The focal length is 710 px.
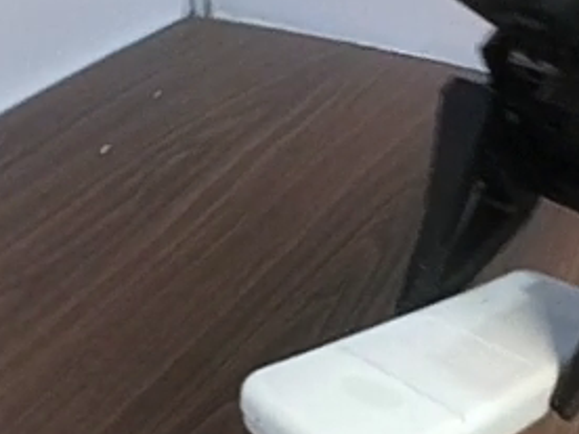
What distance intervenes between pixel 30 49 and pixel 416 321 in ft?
2.118

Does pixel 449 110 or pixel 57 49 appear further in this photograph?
pixel 57 49

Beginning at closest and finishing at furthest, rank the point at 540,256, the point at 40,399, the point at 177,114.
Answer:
1. the point at 40,399
2. the point at 540,256
3. the point at 177,114

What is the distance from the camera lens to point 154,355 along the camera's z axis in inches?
15.72

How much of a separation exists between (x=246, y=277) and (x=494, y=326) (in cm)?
26.6

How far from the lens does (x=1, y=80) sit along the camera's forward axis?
700mm

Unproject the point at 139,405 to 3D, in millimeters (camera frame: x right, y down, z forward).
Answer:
(-82, 101, 368)

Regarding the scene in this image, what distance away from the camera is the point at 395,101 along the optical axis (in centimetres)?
66.7

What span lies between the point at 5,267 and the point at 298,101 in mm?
324

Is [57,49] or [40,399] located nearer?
[40,399]

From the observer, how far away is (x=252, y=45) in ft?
2.611

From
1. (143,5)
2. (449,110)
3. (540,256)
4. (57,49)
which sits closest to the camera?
(449,110)

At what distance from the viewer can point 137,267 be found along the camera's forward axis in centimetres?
46.7

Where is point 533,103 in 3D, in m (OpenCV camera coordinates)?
(0.076, -0.036, 0.210)

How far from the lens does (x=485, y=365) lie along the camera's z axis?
7.16 inches

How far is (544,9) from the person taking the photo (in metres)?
0.132

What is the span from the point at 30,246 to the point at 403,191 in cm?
28.2

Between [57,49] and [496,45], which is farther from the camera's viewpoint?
[57,49]

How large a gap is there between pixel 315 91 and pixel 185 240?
25.9cm

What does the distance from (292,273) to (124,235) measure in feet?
0.419

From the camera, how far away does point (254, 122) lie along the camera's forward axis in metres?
0.637

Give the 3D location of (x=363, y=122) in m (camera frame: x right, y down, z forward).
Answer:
(0.066, -0.085, 0.628)

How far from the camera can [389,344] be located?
7.60 inches
